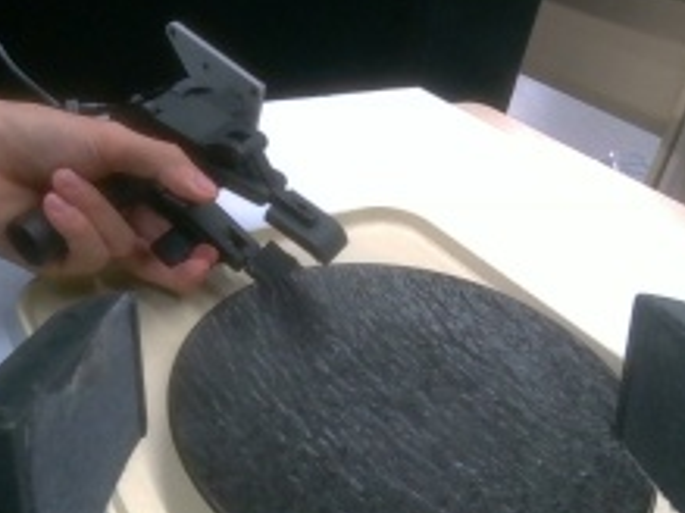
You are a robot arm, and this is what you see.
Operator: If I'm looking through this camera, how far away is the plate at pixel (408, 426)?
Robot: 29.0 centimeters
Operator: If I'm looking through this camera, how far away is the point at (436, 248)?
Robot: 44.6 centimeters
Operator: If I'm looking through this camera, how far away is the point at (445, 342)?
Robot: 34.1 centimeters
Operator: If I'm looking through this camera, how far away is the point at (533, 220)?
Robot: 50.8 centimeters
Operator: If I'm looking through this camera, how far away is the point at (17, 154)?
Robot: 32.3 centimeters
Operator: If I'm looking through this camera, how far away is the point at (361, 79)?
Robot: 96.2 centimeters
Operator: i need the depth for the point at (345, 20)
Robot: 92.3 centimeters
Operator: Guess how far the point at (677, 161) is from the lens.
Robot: 121.7 centimeters
